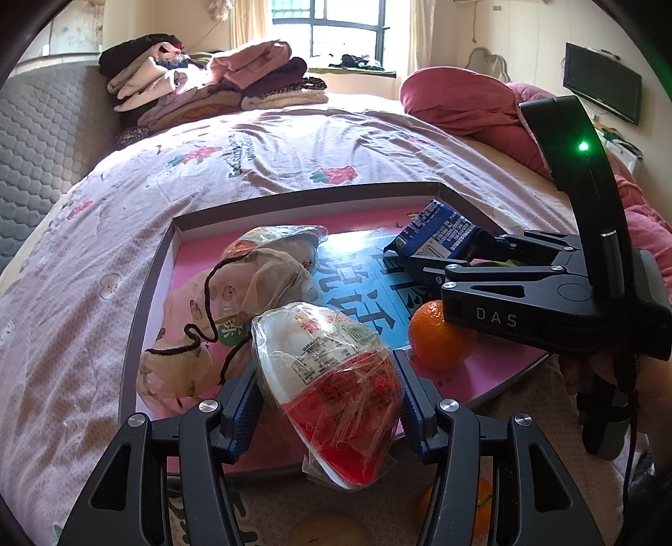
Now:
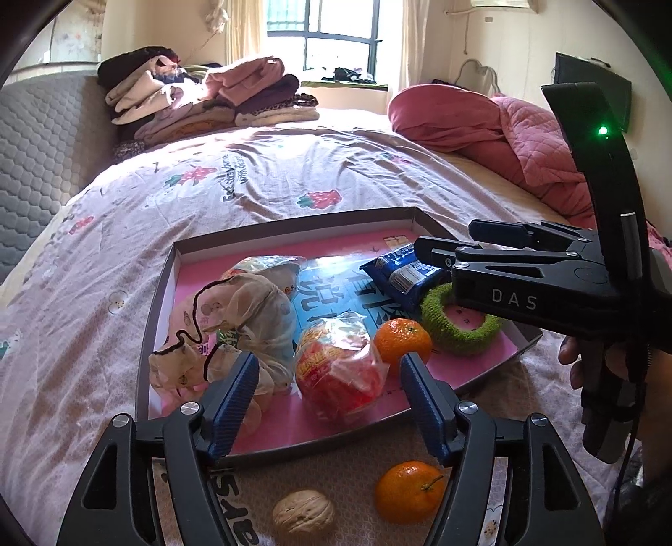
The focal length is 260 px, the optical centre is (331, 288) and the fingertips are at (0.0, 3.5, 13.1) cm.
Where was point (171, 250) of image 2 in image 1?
[169, 226]
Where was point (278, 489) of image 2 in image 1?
[296, 509]
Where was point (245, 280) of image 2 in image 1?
[264, 257]
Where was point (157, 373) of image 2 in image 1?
[147, 377]
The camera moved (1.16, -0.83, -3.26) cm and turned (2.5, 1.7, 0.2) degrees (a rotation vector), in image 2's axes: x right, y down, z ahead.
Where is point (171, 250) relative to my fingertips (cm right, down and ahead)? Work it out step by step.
Same point in image 1: (169, 226)
Lens distortion: too large to triangulate
Depth by eye ≈ 23.5 cm
Right of the camera ≈ -16.9 cm
Down from the camera ≈ -4.0 cm
From the fingertips = (right, down, depth) − fingertips = (-16.9, -4.0, 23.5) − (0.0, 3.5, 13.1) = (-16.9, -7.5, 10.4) cm
Is that point where the fingertips would close? no
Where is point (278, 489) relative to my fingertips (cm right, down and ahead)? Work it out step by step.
Same point in image 1: (296, 509)
Lens distortion: too large to triangulate
Depth by eye ≈ 11.5 cm
Right of the camera ≈ -3.1 cm
Down from the camera ≈ 11.6 cm
From the fingertips = (right, down, depth) − fingertips = (-3.1, 11.6, 11.5) − (0.0, 3.5, 13.1) = (-3.1, 8.1, -1.6) cm
Is that point where the fingertips would close? no
